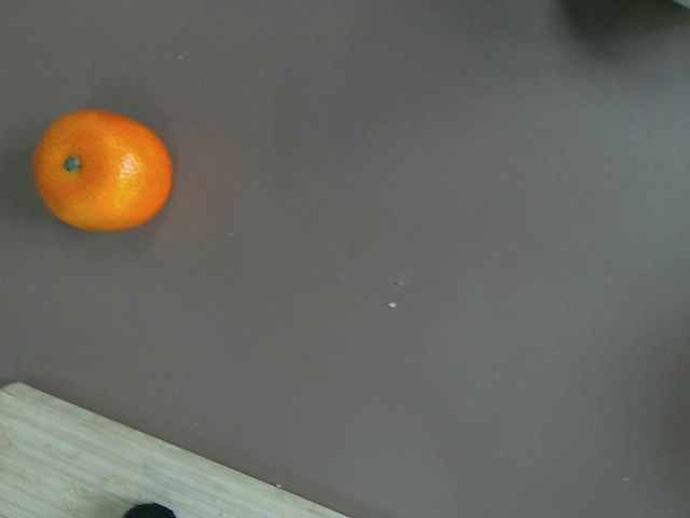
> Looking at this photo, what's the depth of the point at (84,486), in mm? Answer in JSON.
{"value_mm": 300}
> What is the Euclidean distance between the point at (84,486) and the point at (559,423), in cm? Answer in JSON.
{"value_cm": 28.8}
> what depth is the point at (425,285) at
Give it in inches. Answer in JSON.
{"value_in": 12.0}
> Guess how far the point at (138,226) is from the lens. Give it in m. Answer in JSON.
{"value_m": 0.330}
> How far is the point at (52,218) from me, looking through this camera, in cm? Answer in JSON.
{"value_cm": 33.9}
